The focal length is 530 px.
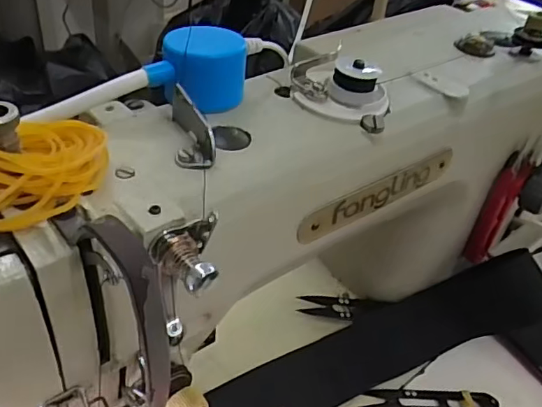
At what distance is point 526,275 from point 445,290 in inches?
2.40

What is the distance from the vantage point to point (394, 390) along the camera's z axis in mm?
408

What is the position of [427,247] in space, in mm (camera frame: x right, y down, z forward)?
(123, 35, 422)

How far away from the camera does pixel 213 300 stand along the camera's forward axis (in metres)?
0.252

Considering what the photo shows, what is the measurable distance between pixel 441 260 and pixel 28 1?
6.072 ft

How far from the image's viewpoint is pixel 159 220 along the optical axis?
0.198 metres

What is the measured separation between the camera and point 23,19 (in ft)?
6.141

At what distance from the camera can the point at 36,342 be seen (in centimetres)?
18.8

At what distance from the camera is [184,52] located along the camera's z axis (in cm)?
24.3

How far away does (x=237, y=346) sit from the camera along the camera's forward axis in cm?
41.8

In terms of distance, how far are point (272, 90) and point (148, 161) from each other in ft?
0.302

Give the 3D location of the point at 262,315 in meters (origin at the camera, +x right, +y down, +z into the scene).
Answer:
(-0.007, 0.093, 0.441)

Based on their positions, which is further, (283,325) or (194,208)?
(283,325)

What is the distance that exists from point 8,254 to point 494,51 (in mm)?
328

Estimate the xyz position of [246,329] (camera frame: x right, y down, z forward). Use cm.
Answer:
(-2.0, 10.2, 43.1)

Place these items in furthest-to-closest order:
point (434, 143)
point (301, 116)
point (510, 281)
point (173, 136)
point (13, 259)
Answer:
point (510, 281) > point (434, 143) > point (301, 116) > point (173, 136) > point (13, 259)

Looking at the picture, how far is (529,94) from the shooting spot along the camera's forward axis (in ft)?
1.175

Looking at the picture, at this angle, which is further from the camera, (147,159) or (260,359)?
(260,359)

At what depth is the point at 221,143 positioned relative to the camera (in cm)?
24.7

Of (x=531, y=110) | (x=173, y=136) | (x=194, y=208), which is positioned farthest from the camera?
(x=531, y=110)

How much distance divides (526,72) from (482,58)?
0.029 m

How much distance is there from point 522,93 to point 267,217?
213 millimetres

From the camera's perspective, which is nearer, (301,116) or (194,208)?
(194,208)
